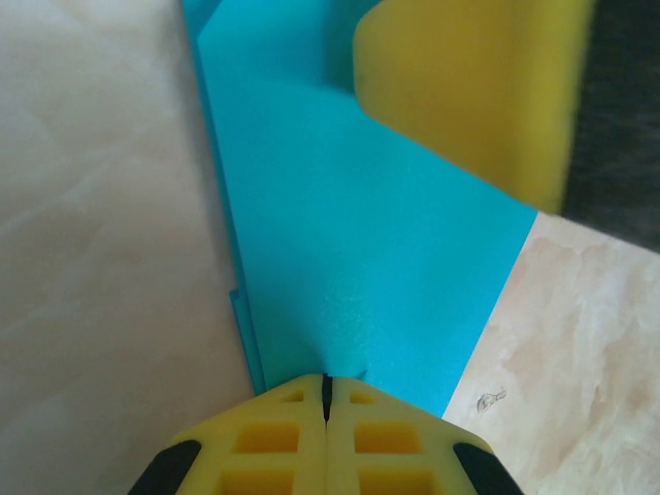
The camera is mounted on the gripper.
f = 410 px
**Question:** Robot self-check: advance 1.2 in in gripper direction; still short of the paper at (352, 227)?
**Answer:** no

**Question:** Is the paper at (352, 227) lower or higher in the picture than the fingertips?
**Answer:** higher

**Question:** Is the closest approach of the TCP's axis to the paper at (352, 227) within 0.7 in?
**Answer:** no

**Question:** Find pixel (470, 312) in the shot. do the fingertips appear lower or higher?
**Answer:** lower

